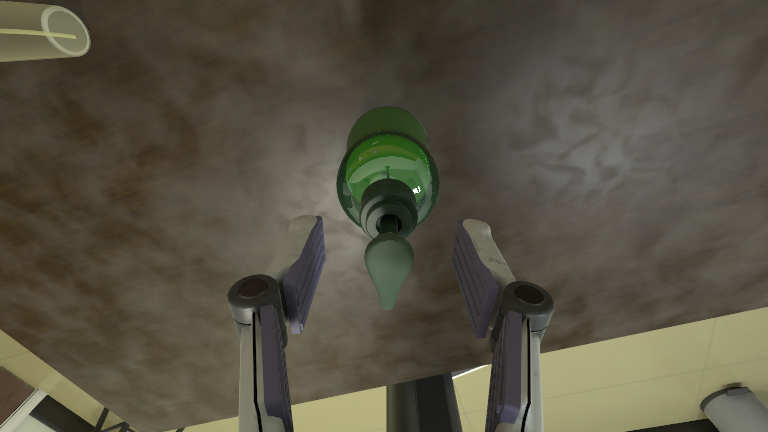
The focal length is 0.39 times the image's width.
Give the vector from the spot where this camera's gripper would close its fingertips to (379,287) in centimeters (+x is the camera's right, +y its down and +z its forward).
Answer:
(-0.4, 1.5, 0.6)

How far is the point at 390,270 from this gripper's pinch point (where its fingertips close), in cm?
0.6

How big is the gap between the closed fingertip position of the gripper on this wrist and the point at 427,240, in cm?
18.5

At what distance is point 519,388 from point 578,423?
7.773ft

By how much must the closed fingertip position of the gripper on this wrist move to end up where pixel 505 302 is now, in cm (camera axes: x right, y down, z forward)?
(3.5, 1.0, -3.8)

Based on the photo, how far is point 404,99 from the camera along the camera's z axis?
250mm

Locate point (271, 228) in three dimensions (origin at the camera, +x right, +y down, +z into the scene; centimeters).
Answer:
(-10.9, 1.2, 31.0)

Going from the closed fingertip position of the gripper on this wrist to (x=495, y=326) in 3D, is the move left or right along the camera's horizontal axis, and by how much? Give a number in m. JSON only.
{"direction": "right", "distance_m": 0.034}

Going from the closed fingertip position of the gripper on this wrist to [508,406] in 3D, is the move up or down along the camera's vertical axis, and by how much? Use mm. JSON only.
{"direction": "down", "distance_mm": 25}

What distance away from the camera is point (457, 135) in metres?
0.264

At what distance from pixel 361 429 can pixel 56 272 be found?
1961 mm

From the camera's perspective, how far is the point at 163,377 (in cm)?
42.6

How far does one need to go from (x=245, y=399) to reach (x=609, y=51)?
0.987 ft

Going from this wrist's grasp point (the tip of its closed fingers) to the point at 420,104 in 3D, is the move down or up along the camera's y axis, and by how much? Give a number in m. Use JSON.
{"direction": "up", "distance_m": 0.105}

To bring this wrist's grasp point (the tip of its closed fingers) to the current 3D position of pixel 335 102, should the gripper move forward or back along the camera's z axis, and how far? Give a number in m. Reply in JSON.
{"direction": "forward", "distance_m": 0.116}

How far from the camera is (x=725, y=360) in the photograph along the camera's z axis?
61.17 inches

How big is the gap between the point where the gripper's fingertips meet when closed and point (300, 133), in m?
0.170

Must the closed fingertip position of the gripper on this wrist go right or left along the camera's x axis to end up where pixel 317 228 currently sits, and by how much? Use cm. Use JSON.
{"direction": "left", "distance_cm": 3.0}

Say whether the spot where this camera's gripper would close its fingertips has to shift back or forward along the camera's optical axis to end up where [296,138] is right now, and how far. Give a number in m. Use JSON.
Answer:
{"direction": "forward", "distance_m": 0.131}

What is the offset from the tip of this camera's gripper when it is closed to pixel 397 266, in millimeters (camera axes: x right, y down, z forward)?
(3, 5, -1)
